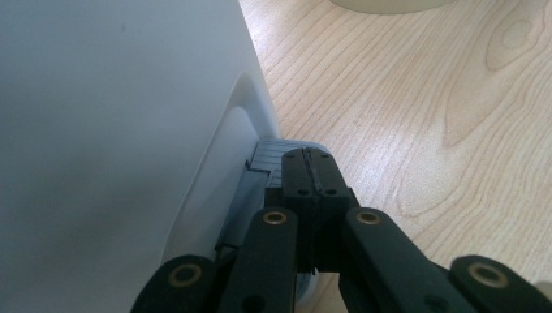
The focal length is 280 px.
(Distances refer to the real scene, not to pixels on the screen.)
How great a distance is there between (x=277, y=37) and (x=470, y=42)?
12.5 centimetres

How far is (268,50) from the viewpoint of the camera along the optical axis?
207mm

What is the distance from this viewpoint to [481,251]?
116 millimetres

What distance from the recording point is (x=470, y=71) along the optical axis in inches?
6.28

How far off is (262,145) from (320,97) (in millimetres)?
71

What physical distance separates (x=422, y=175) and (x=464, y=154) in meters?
0.023

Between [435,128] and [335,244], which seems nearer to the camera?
[335,244]

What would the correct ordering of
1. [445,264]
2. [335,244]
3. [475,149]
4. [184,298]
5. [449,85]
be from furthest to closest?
1. [449,85]
2. [475,149]
3. [445,264]
4. [335,244]
5. [184,298]

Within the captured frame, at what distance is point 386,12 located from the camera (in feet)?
0.644

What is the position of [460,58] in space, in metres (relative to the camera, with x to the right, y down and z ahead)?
(0.109, -0.058, 0.165)

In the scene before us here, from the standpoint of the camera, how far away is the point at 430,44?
17.5cm

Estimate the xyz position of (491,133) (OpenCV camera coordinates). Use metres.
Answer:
(0.107, -0.011, 0.139)

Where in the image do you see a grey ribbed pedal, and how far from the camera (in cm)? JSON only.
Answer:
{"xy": [267, 155], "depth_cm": 11.5}

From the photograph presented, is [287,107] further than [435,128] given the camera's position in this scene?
Yes

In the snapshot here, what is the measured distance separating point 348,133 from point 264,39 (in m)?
0.107

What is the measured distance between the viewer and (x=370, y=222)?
0.069 meters

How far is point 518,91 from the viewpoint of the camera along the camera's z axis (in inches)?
5.78

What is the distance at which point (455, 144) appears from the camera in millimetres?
141
